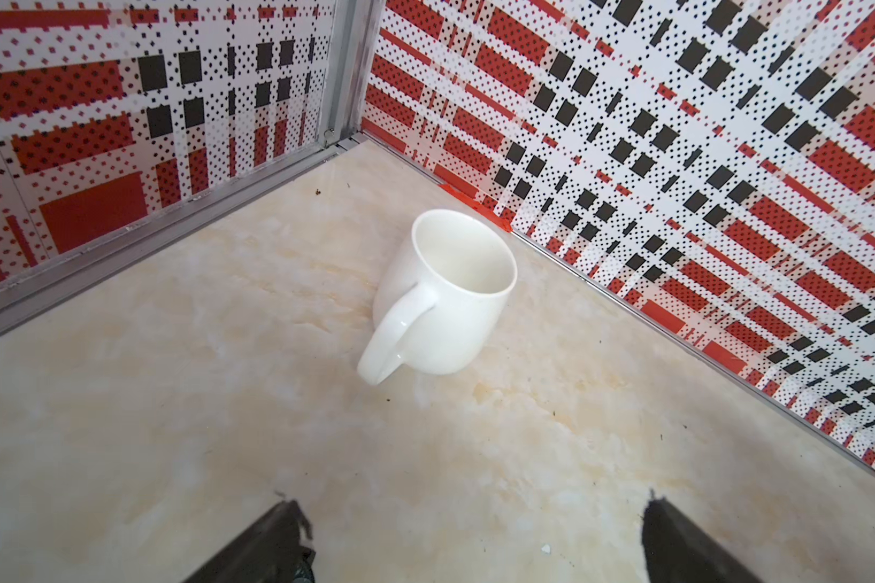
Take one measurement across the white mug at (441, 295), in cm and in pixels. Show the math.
Real span ≈ 11.4 cm
Edges: (407, 364), (479, 221)
Span in the image = √((479 − 407)² + (364 − 221)²) = 160 px
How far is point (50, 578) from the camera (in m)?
0.15
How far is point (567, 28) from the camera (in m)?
0.38
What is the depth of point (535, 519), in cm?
25.1
